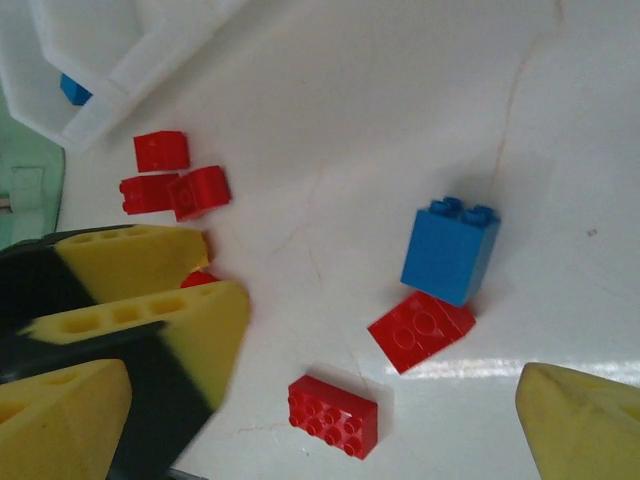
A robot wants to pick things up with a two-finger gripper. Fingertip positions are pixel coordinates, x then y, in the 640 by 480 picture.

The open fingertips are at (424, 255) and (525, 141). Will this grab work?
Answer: No

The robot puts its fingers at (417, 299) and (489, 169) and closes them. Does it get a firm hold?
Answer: Yes

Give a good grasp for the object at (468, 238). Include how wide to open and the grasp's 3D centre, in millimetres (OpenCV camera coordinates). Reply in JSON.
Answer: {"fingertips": [[409, 227], [514, 262]], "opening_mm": 55, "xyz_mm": [71, 2, 198]}

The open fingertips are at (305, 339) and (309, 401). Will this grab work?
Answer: No

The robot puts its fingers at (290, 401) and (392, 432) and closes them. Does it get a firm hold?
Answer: Yes

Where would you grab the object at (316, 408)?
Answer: [[322, 365], [340, 452]]

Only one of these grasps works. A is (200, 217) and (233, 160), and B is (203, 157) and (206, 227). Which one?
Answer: B

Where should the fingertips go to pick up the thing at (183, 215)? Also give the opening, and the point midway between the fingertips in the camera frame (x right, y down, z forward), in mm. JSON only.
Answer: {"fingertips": [[196, 162], [213, 225]], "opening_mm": 54, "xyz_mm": [-93, -38, 324]}

